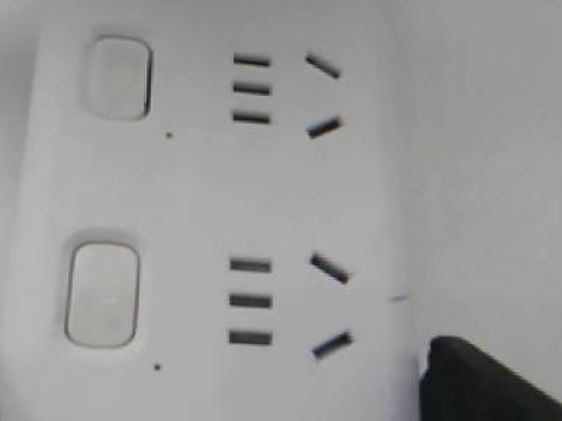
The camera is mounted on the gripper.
How far does the surface at (519, 187) lie from the point of view of this shot?
177 millimeters
The surface at (86, 225) — depth?
117 millimeters
Between the surface at (423, 407) and the surface at (519, 187), what's the distance?
96 millimeters
Find the distance between the surface at (545, 420) and the camera.
91 millimeters
Check whether the surface at (113, 64) lies at a greater depth than the surface at (532, 398).
yes
Which one is deeper in the image, the surface at (121, 214) or the surface at (423, 407)?
the surface at (121, 214)
The surface at (113, 64) from the surface at (86, 225), distance?
31 millimeters
